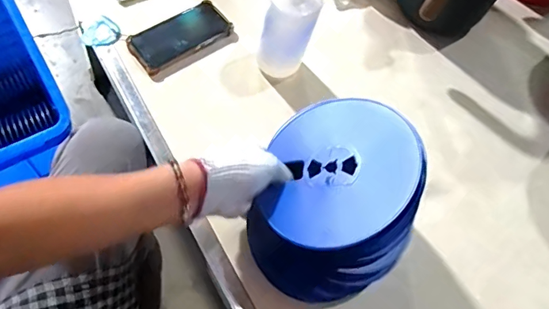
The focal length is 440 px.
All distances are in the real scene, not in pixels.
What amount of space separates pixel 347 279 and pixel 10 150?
1.755 ft

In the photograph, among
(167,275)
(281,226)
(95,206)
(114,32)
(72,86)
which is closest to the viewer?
(95,206)

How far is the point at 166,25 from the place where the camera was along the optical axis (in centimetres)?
69.2

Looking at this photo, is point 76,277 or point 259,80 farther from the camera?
point 259,80

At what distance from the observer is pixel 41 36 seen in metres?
1.208

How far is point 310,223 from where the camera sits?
0.458 meters

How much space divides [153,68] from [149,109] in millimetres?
70

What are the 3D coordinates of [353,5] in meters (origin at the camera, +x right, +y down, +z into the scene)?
(0.133, -0.260, 0.785)

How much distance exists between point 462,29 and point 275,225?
53.2 centimetres

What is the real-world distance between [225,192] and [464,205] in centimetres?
36.7

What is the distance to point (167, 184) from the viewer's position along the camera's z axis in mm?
432

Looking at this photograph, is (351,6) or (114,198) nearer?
(114,198)

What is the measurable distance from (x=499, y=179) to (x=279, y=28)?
37.7 cm

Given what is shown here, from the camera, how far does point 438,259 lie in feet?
1.885

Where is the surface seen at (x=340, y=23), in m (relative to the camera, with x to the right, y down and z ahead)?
(0.106, -0.221, 0.755)

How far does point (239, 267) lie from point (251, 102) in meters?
0.246

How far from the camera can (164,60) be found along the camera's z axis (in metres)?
0.664

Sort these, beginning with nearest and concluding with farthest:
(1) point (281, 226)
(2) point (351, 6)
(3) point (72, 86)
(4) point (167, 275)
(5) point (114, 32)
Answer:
1. (1) point (281, 226)
2. (5) point (114, 32)
3. (2) point (351, 6)
4. (4) point (167, 275)
5. (3) point (72, 86)

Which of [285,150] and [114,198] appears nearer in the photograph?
[114,198]

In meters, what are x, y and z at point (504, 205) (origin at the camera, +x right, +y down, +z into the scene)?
(0.310, 0.069, 0.659)

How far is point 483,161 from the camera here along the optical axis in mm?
682

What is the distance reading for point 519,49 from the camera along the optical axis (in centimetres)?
80.3

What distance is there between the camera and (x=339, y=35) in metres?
0.742
